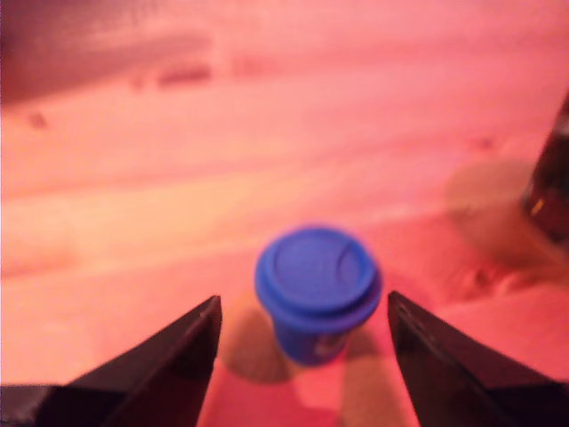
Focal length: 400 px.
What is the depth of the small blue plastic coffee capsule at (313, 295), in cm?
10.8
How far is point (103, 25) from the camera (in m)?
0.323
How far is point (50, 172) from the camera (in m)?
0.199
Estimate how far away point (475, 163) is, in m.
0.211
